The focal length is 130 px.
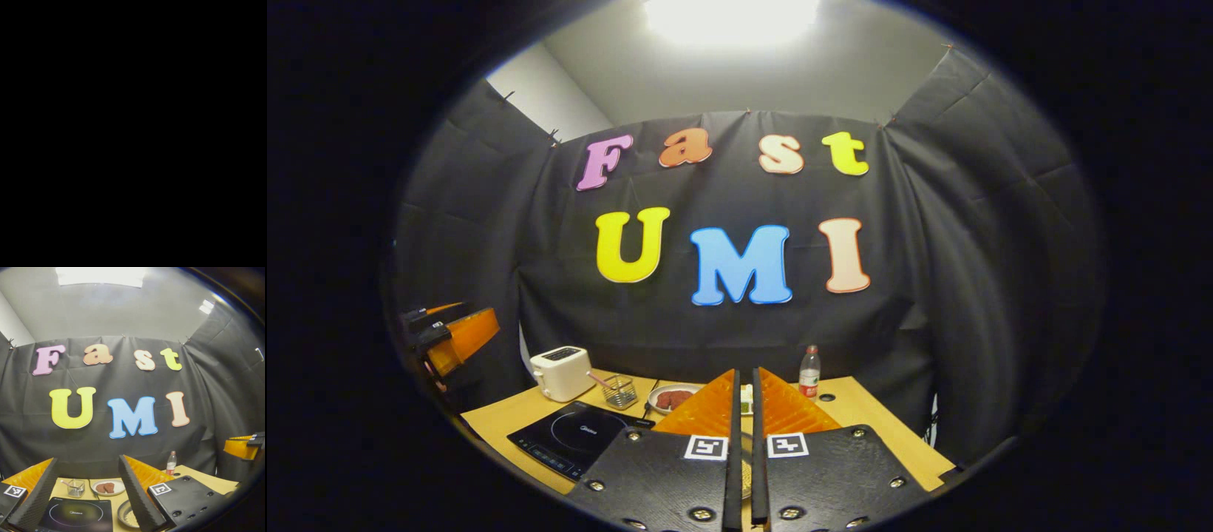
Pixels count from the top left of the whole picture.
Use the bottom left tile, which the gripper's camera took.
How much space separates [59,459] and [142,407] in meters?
0.80

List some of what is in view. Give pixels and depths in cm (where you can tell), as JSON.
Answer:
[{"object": "grey round pot", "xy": [123, 513]}, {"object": "bottle", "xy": [170, 462], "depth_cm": 77.1}, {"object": "small clear holder", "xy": [75, 487]}, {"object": "black induction cooktop", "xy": [74, 517]}]

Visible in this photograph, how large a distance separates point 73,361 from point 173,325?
253.9cm

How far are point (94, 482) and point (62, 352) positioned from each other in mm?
1323

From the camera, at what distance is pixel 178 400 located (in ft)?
3.76

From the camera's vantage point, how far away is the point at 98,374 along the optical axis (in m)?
1.01

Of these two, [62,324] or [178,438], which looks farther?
[62,324]

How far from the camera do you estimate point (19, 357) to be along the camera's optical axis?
81.8cm

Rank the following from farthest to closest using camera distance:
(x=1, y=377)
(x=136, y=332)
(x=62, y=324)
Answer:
(x=136, y=332) > (x=62, y=324) > (x=1, y=377)

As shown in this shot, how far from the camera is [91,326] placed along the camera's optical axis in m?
2.16

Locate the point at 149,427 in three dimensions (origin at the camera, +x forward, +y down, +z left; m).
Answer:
(1.008, 0.252, -0.154)

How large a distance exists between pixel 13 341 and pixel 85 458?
171.0 centimetres

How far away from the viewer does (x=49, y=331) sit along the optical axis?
191.8 centimetres

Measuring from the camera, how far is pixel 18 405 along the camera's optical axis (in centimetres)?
69.5

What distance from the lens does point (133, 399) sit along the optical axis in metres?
1.04

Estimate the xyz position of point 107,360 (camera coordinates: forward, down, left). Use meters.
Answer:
(1.079, -0.409, 0.213)

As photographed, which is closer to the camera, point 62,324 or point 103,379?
point 103,379

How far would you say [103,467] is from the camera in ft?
2.64
